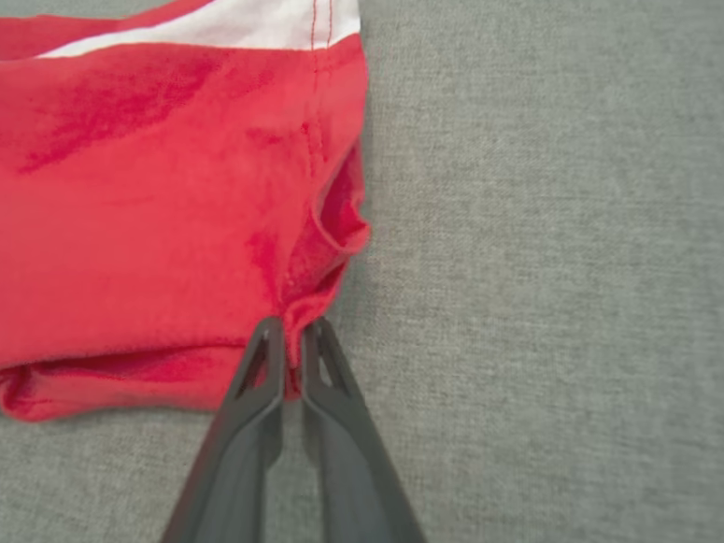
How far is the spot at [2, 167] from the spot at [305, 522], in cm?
14.3 cm

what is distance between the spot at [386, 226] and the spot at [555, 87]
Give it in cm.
7.4 cm

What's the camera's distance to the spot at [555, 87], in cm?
15.9 cm

